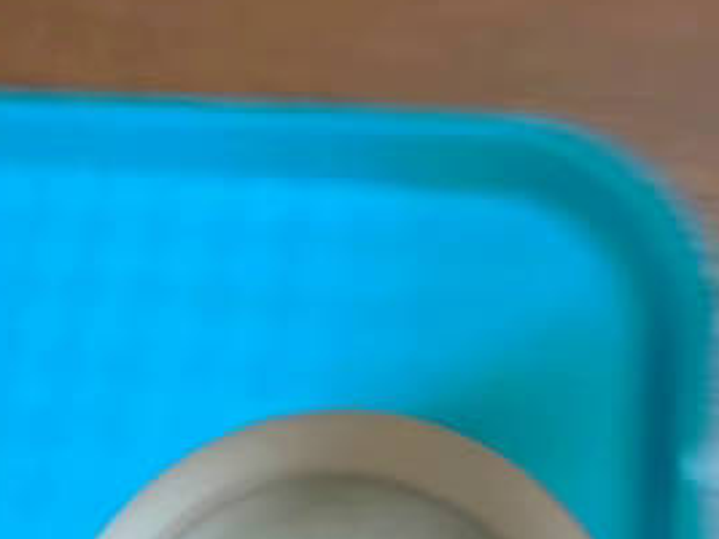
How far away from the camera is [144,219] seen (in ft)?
0.759

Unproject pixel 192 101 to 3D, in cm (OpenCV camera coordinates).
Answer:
(-4.6, -4.6, 24.2)

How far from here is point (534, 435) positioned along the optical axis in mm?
201

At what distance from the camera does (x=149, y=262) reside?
8.94 inches

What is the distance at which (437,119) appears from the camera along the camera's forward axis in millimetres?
216

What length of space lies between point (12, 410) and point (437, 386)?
0.354 ft

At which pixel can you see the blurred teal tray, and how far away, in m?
(30, 319), 0.227 m

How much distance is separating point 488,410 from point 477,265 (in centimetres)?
3.6

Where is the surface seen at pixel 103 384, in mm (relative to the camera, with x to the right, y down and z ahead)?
(-65, 29, 219)

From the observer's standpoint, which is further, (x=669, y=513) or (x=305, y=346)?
(x=305, y=346)

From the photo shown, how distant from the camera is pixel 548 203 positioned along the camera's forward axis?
0.215 metres

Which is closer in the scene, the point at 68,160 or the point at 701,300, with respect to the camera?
the point at 701,300

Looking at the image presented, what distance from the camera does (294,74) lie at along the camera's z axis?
241 mm

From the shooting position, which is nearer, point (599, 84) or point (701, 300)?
point (701, 300)

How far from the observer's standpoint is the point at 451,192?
220mm

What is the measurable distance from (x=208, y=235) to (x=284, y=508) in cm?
15.6

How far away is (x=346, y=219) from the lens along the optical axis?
22.3 cm

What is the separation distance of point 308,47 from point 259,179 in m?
0.042
